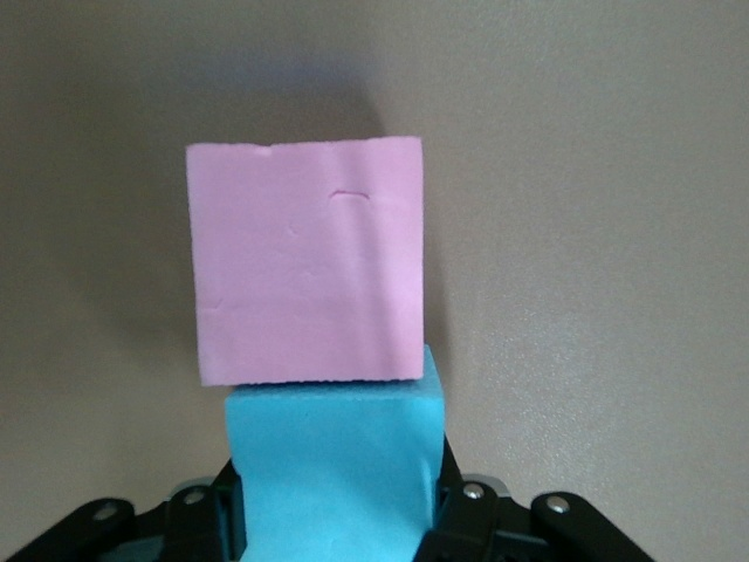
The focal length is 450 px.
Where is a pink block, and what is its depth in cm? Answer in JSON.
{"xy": [308, 228], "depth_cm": 11.5}
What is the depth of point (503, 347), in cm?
17.6
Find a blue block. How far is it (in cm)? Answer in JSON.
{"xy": [336, 459], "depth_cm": 11.9}
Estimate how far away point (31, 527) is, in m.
0.195
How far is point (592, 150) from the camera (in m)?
0.166
